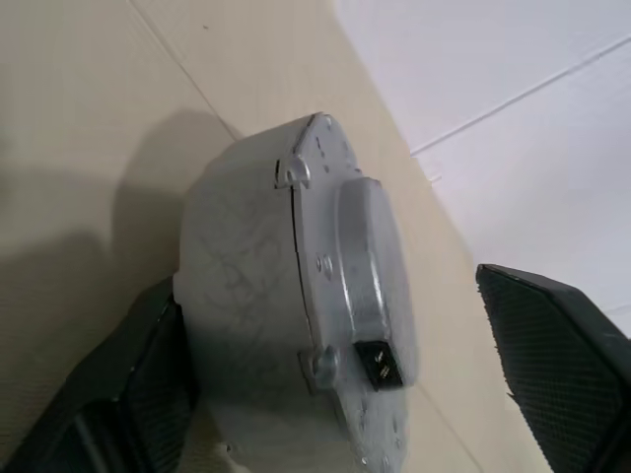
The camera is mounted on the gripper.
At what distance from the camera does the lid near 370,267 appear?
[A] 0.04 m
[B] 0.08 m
B
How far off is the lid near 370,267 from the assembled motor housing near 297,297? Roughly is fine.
0.02 m
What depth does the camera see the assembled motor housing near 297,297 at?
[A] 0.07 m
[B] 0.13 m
A
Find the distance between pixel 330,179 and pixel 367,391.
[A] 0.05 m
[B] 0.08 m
A
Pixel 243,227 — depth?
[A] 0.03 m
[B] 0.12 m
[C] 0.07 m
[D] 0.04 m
C
